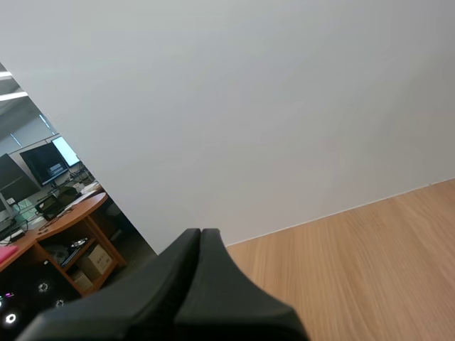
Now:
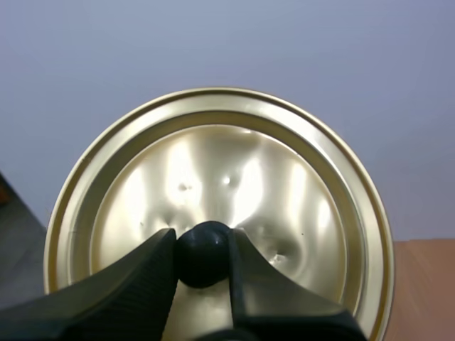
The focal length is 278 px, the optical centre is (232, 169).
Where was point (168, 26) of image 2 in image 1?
[194, 15]
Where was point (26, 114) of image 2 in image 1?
[114, 127]
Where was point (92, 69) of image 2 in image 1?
[149, 71]
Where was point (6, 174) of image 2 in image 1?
[110, 185]
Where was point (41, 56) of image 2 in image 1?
[116, 75]
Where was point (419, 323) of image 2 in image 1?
out of view
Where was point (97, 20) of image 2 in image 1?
[145, 31]
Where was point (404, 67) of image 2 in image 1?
out of view
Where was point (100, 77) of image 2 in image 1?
[156, 76]
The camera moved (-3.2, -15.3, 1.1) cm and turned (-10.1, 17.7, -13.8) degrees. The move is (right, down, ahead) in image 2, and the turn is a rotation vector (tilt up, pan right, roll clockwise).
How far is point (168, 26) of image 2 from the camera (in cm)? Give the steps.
Match in image 1: (194, 15)
Lens distortion: small
With the camera's turn undone = (194, 15) rotated by (10.1, -17.7, 13.8) degrees = (144, -91)
Shift in y = -91 - 26 = -117 px
Pixels from centre = -91 - 169 = -260 px
Depth = (focal length * move down - pixels from centre * move ahead) / shift = (278 * (-15.3) - (-260) * 1.1) / (-117) = (-4253.4 - (-286)) / (-117) = -3967.4 / (-117) = 33.9 cm
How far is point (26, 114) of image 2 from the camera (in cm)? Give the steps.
Match in image 1: (114, 127)
Lens distortion: small
With the camera's turn undone = (114, 127) rotated by (10.1, -17.7, 13.8) degrees = (7, 13)
Shift in y = 13 - 114 = -101 px
Pixels from centre = 13 - 169 = -156 px
Depth = (focal length * move down - pixels from centre * move ahead) / shift = (278 * (-15.3) - (-156) * 1.1) / (-101) = (-4253.4 - (-171.6)) / (-101) = -4081.8 / (-101) = 40.4 cm
